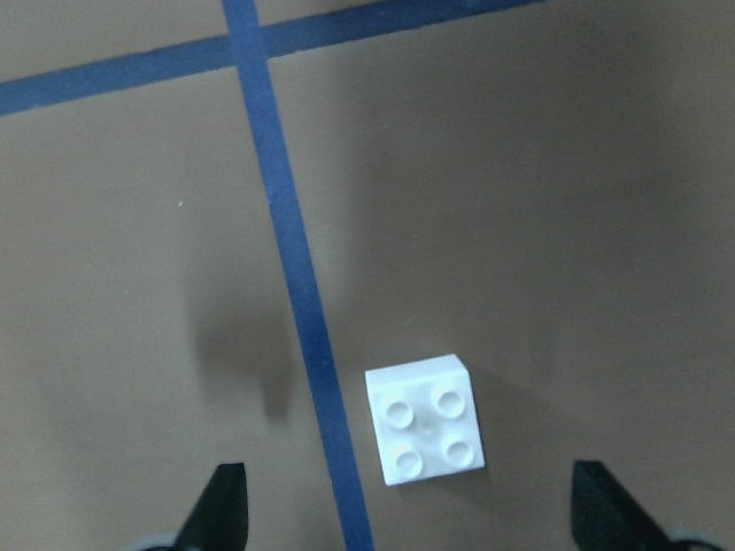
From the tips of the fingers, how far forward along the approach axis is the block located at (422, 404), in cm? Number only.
0.8
